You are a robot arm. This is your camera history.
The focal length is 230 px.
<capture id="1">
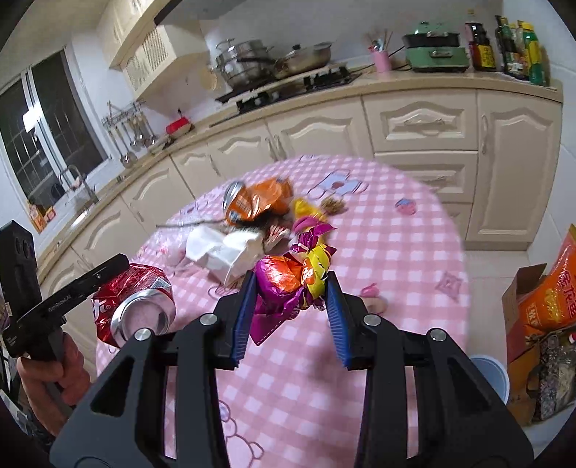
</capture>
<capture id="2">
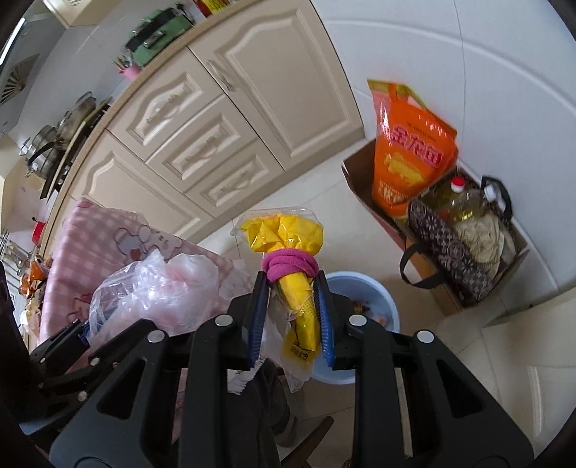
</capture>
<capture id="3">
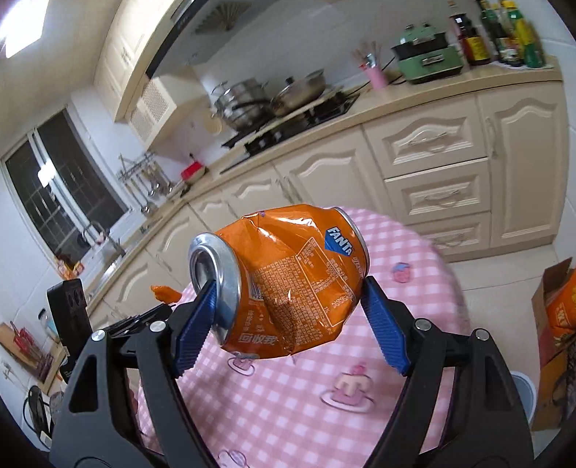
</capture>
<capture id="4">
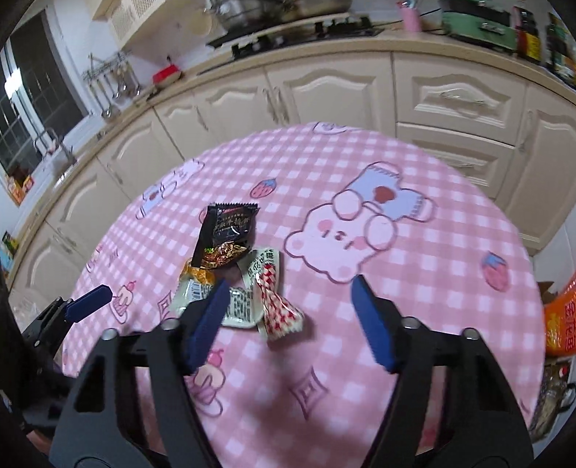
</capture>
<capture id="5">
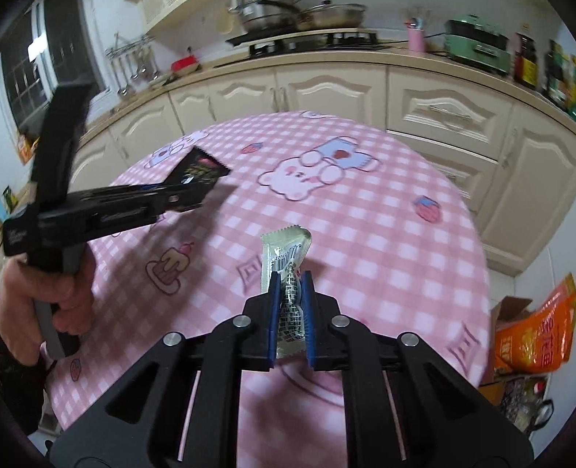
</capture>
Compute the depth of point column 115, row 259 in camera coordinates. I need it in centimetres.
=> In camera coordinates, point column 115, row 259 has a depth of 19.5 centimeters.
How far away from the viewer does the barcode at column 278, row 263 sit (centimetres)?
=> The distance between the lens and the barcode at column 278, row 263 is 13.4 centimeters.
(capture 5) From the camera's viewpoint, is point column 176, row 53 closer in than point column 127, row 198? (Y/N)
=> N
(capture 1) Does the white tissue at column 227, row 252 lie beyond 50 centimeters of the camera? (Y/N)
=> N
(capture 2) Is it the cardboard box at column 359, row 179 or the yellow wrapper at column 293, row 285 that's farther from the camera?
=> Between the yellow wrapper at column 293, row 285 and the cardboard box at column 359, row 179, the one that lies farther from the camera is the cardboard box.
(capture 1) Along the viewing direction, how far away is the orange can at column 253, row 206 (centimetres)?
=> The depth at the orange can at column 253, row 206 is 27.9 centimeters.
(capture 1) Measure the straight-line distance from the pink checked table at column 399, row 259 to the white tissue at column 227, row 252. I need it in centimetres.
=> From the pink checked table at column 399, row 259 to the white tissue at column 227, row 252 it is 17.4 centimeters.
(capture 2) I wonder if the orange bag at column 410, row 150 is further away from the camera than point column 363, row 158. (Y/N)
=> N
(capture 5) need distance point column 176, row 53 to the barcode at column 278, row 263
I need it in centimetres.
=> The distance of point column 176, row 53 from the barcode at column 278, row 263 is about 219.8 centimeters.
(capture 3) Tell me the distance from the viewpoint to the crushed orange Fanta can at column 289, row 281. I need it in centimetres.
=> The crushed orange Fanta can at column 289, row 281 appears at a camera distance of 10.7 centimeters.
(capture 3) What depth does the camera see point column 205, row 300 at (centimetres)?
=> Point column 205, row 300 appears at a camera distance of 9.3 centimeters.
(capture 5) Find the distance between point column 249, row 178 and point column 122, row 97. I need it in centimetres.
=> The straight-line distance between point column 249, row 178 and point column 122, row 97 is 179.8 centimeters.
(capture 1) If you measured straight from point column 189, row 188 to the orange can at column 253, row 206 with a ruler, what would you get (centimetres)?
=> The real-world distance between point column 189, row 188 and the orange can at column 253, row 206 is approximately 134.1 centimeters.
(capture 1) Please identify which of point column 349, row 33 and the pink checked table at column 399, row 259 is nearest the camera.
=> Out of point column 349, row 33 and the pink checked table at column 399, row 259, closest to the camera is the pink checked table at column 399, row 259.
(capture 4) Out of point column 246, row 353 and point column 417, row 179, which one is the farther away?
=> Comparing how far point column 246, row 353 and point column 417, row 179 are from the camera, the farther is point column 417, row 179.
